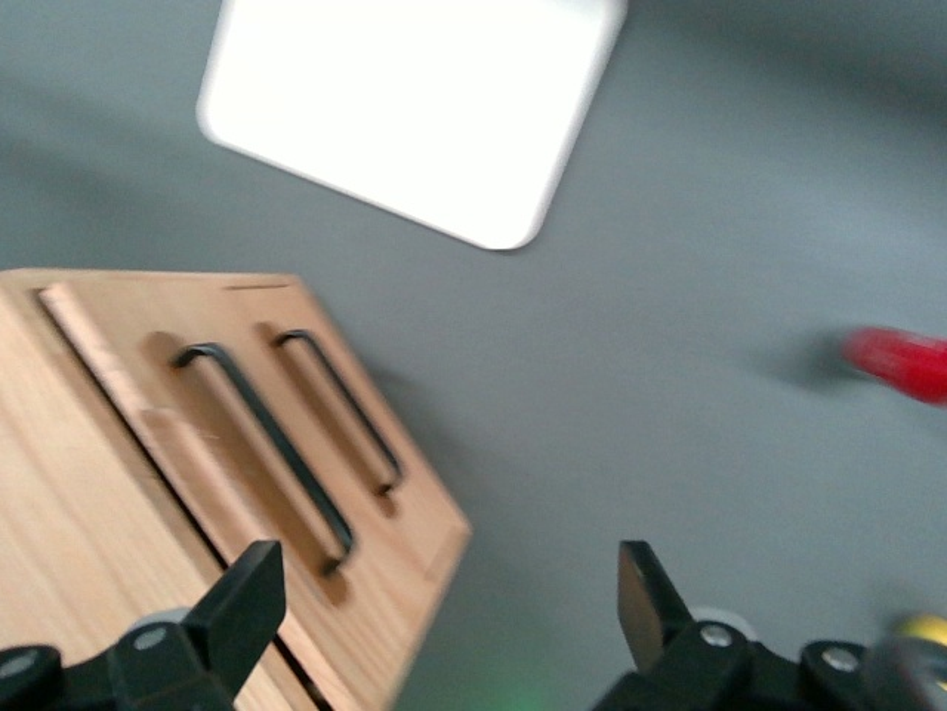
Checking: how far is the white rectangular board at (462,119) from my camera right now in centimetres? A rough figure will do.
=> 57 centimeters
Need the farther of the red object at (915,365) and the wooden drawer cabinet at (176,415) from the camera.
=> The red object
